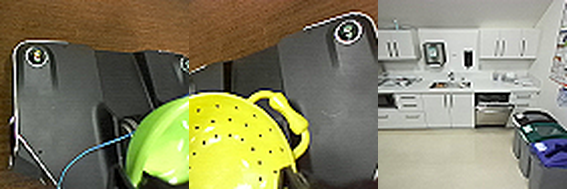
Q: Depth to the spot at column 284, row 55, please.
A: Roughly 48.3 cm
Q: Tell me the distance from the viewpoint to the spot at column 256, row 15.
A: Roughly 79.3 cm
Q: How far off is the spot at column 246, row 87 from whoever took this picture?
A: Roughly 56.4 cm
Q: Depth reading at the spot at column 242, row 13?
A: Roughly 81.3 cm
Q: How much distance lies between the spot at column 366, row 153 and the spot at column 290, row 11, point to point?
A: Roughly 60.5 cm
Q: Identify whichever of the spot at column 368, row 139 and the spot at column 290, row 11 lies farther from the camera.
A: The spot at column 290, row 11
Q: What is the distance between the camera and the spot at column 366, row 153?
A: Roughly 36.8 cm
